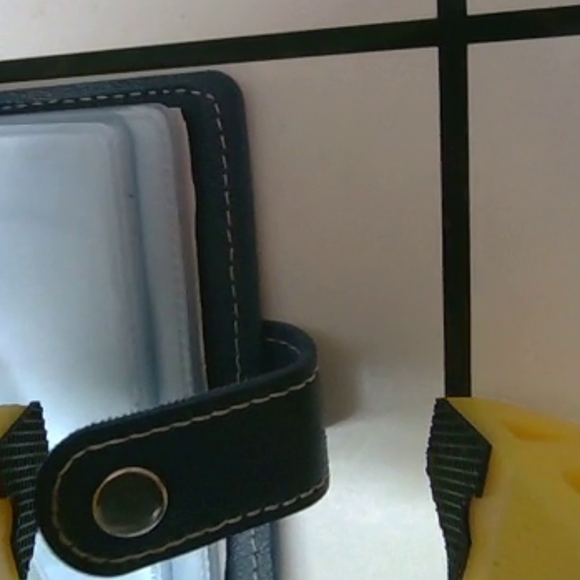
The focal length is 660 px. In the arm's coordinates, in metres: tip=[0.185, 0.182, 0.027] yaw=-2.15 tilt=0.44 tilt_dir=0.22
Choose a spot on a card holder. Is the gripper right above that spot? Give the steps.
Card holder: at (231, 452)
Spot straight below the gripper: (236, 437)
Error right in the image ≈ 0.000 m
Error up in the image ≈ 0.000 m
Image right, in the arm's axes = (cos(yaw), sin(yaw)) = (cos(-2.15), sin(-2.15)) = (-0.547, -0.837)
Image up, in the arm's axes = (-sin(yaw), cos(yaw)) = (0.837, -0.547)
Move = error right × image right + error up × image up = 0.000 × (-0.547, -0.837) + 0.000 × (0.837, -0.547) = (0.000, 0.000) m
Goal = tip + move = (0.185, 0.182) + (0.000, 0.000) = (0.185, 0.182) m
Length of the move = √(0.000² + 0.000²) = 0.000 m
Lined up (within 0.02 m)? 0.000 < 0.02, so yes
